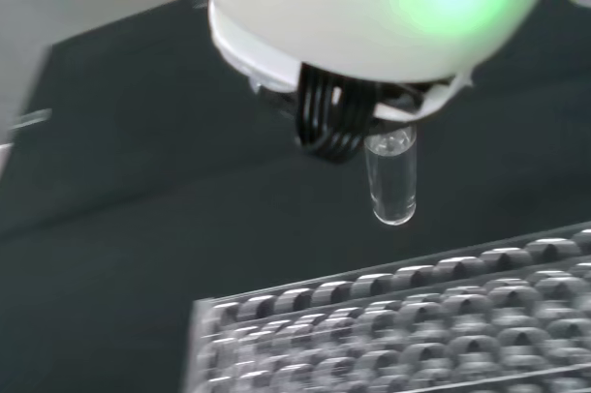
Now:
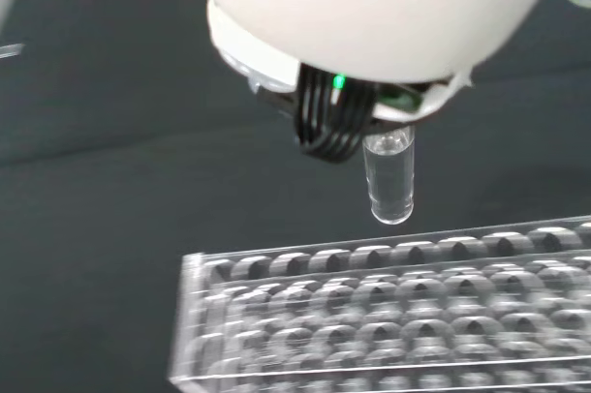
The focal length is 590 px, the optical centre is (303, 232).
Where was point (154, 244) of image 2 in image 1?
[166, 293]
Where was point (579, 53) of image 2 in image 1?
[563, 63]
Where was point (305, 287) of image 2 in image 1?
[313, 320]
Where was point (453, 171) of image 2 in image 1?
[448, 192]
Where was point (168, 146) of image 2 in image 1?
[174, 198]
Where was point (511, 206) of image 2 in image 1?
[507, 221]
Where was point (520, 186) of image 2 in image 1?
[515, 200]
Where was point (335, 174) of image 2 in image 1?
[334, 207]
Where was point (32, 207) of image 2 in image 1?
[52, 269]
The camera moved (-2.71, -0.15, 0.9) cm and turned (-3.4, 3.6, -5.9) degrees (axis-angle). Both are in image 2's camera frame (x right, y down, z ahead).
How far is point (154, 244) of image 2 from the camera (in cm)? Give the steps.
Match in image 1: (166, 293)
Lens distortion: small
Without the rotation = (166, 293) rotated by (3.4, -3.6, 5.9) degrees = (123, 242)
Disparity in x = 123 − 154 = -31 px
Pixels from centre = 123 − 303 = -180 px
Depth = (focal length × move right − pixels from centre × move ahead) / disparity = (590 × (-2.71) − (-180) × 0.9) / (-31) = (-1598.9 − (-162)) / (-31) = -1436.9 / (-31) = 46.4 cm
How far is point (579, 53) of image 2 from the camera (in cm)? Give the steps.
Match in image 1: (563, 63)
Lens distortion: small
Without the rotation = (563, 63) rotated by (3.4, -3.6, 5.9) degrees = (541, 55)
Disparity in x = 541 − 579 = -38 px
Pixels from centre = 541 − 303 = 238 px
Depth = (focal length × move right − pixels from centre × move ahead) / disparity = (590 × (-2.71) − 238 × 0.9) / (-38) = (-1598.9 − 214.2) / (-38) = -1813.1 / (-38) = 47.7 cm
